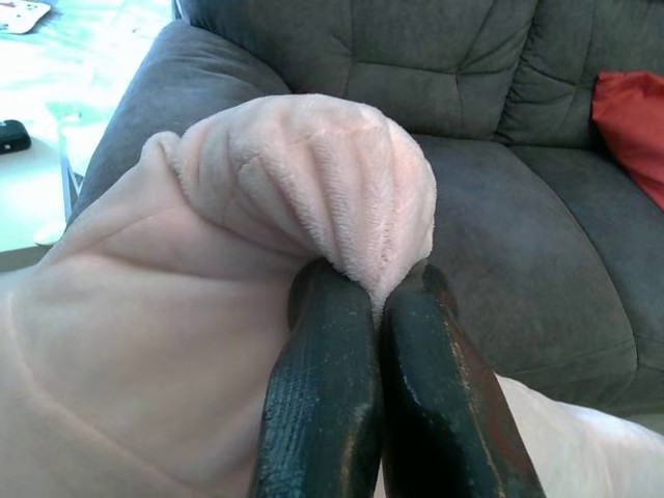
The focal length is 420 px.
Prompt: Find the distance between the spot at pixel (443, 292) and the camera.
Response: Looks like 3.1 inches.

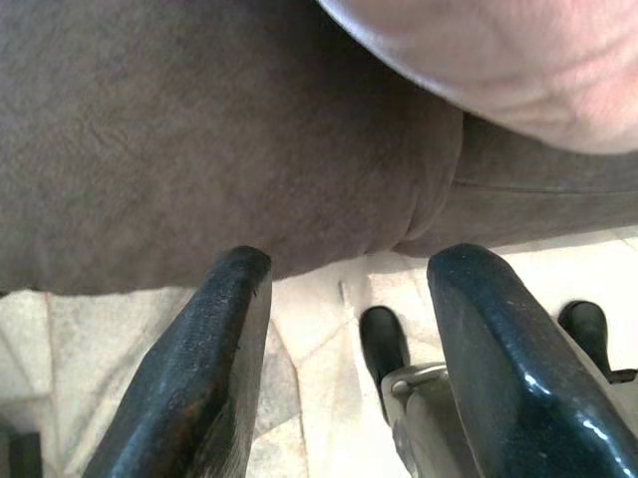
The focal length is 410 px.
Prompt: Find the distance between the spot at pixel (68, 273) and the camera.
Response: Looks like 6.7 inches.

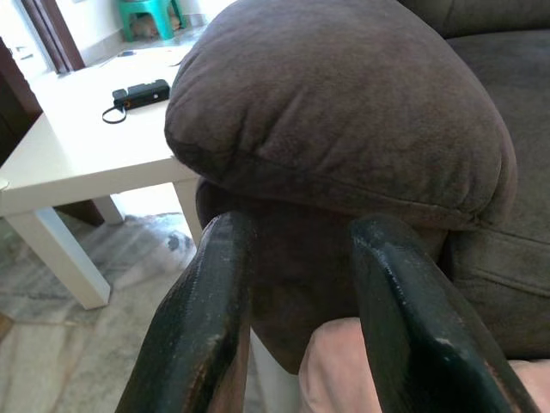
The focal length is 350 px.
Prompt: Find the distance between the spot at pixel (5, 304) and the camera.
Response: Looks like 32.5 inches.

